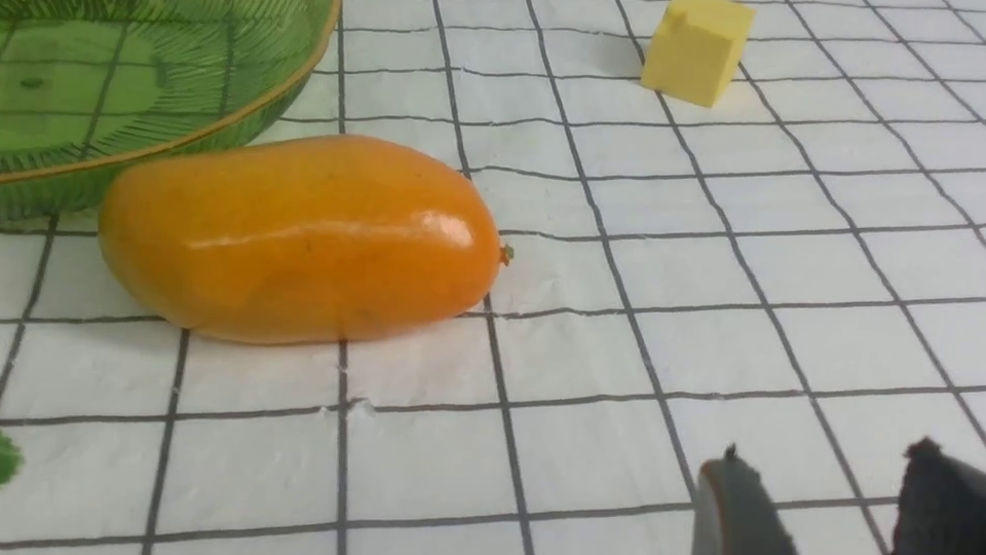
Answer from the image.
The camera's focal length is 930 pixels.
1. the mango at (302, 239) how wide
Something like 0.06 m.
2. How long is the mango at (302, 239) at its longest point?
Approximately 0.11 m.
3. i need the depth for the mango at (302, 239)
It's 0.26 m away.
